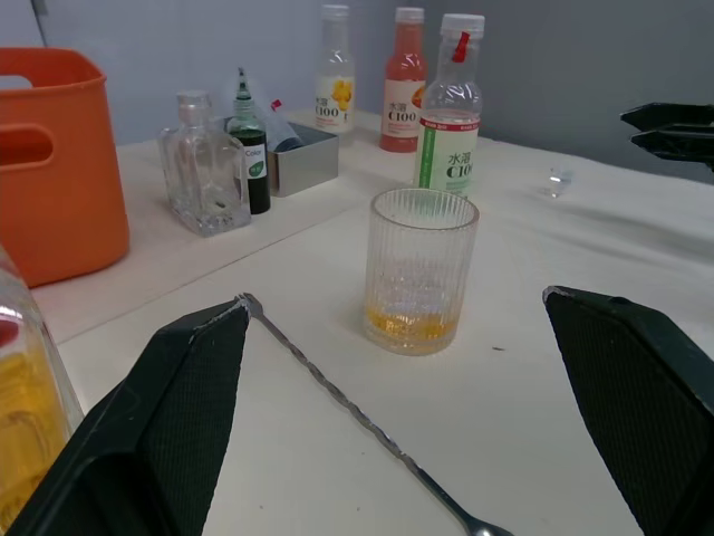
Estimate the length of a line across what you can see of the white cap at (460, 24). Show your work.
Real size: about 3.9 cm
Edges: (442, 23), (483, 27)
Apparent size = sqrt((483 - 442)^2 + (27 - 23)^2) = 41 px
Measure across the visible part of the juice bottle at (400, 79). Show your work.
Real size: about 5.6 cm
Edges: (386, 78), (424, 81)
Apparent size = sqrt((424 - 386)^2 + (81 - 78)^2) = 38 px
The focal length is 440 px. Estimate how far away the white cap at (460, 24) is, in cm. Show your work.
Distance from the camera = focal length * real size / apparent size = 440 * 3.9 / 41 = 41.9 cm
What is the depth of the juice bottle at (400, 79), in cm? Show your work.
Distance from the camera = focal length * real size / apparent size = 440 * 5.6 / 38 = 64.8 cm
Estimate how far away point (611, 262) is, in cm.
41.6
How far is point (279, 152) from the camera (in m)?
0.54
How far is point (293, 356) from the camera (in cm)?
29.4
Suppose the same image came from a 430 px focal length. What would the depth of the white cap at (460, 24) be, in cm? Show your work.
Distance from the camera = focal length * real size / apparent size = 430 * 3.9 / 41 = 40.9 cm
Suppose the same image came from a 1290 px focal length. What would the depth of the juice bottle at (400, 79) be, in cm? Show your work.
Distance from the camera = focal length * real size / apparent size = 1290 * 5.6 / 38 = 190.1 cm
